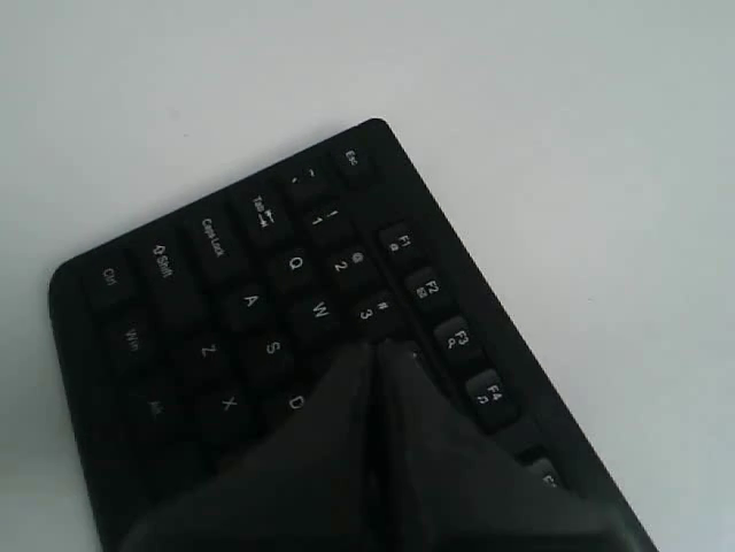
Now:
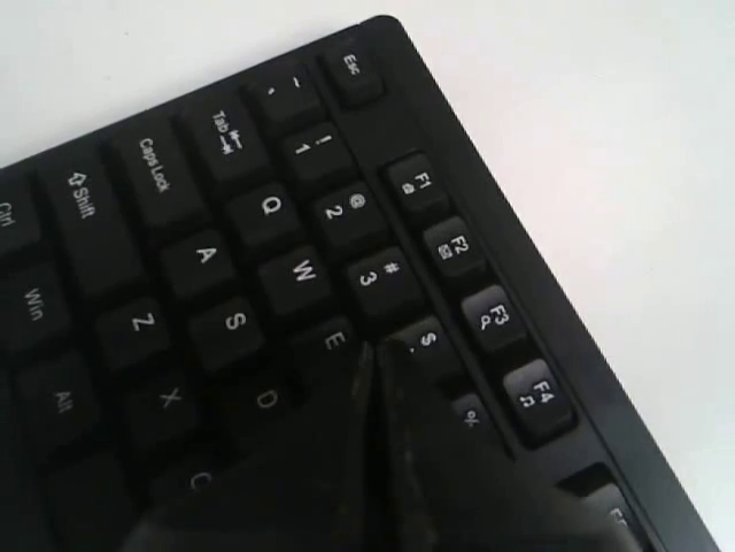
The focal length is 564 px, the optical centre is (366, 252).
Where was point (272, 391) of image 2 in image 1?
[300, 396]
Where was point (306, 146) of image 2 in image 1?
[319, 219]
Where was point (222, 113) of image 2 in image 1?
[259, 197]
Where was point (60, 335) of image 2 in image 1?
[151, 361]
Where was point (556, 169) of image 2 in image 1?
[511, 225]
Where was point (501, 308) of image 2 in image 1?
[463, 333]
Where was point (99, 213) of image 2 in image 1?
[175, 273]
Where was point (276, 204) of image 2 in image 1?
[299, 262]
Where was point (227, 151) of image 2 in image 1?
[264, 225]
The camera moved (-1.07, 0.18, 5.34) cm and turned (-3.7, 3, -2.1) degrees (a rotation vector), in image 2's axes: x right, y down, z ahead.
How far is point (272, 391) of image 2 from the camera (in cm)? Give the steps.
In image 1: (300, 396)
Lens distortion: small
With the camera's turn undone = (300, 396) rotated by (3.7, -3, 2.1) degrees = (266, 356)
Parallax in y = 356 - 391 = -35 px
Pixels from centre = 356 - 252 = 104 px
Depth = (focal length * move down - pixels from centre * move ahead) / parallax = (564 * 0.18 - 104 * 5.34) / (-35) = (101.52 - 555.36) / (-35) = -453.84 / (-35) = 13.0 cm
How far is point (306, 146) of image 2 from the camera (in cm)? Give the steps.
In image 1: (319, 219)
Lens distortion: small
With the camera's turn undone = (319, 219) rotated by (3.7, -3, 2.1) degrees = (291, 180)
Parallax in y = 180 - 146 = 34 px
Pixels from centre = 180 - 252 = -72 px
Depth = (focal length * move down - pixels from centre * move ahead) / parallax = (564 * 0.18 - (-72) * 5.34) / 34 = (101.52 - (-384.48)) / 34 = 486 / 34 = 14.3 cm
